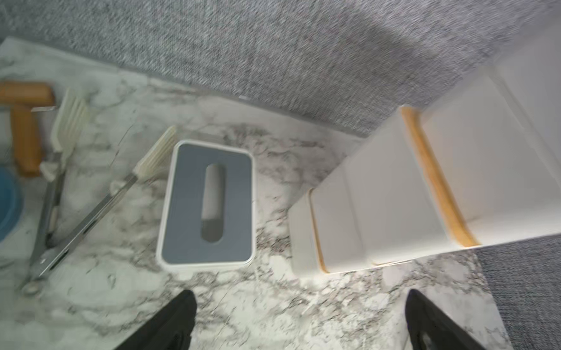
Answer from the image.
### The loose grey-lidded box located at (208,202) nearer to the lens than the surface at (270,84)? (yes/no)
yes

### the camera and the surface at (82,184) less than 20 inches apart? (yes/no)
yes

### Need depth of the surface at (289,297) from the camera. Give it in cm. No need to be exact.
35 centimetres

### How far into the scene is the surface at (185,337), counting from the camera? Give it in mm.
88 millimetres

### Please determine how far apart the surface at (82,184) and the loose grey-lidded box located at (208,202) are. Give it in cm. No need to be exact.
17 centimetres

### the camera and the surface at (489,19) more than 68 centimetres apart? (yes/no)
no

